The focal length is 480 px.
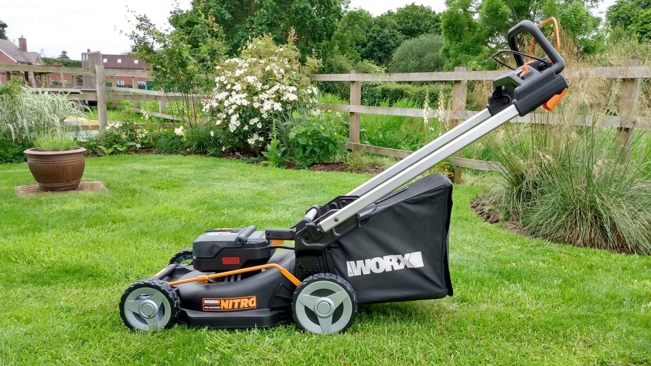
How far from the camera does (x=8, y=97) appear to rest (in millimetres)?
7289

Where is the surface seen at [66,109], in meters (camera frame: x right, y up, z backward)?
(-4.11, 1.17, -7.69)

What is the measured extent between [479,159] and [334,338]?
4054 mm

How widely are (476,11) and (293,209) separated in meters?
26.2

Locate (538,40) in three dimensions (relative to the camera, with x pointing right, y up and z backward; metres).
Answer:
(0.87, 0.58, -1.97)

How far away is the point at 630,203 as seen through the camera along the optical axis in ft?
11.4

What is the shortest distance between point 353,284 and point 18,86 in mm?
7393

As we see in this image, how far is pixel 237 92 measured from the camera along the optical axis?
7766mm

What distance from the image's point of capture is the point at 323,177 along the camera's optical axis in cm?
603

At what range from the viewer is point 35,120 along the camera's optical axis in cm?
740

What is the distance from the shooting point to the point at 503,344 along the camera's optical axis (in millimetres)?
2139

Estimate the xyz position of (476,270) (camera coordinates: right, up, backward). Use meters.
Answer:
(0.94, -0.55, -3.02)

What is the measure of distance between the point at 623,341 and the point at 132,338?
2183 millimetres

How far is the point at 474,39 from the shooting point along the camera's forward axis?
85.6 feet

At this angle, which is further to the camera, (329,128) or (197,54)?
(197,54)

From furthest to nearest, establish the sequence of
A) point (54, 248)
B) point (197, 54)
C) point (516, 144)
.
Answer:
1. point (197, 54)
2. point (516, 144)
3. point (54, 248)

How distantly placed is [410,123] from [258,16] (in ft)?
54.8

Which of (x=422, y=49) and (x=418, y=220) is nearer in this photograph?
(x=418, y=220)

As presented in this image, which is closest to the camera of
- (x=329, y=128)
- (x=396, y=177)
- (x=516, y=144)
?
(x=396, y=177)

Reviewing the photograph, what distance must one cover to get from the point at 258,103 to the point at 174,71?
2184 millimetres

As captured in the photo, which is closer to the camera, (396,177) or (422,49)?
(396,177)

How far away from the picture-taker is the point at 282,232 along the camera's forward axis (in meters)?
2.30

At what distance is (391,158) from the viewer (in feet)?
23.0
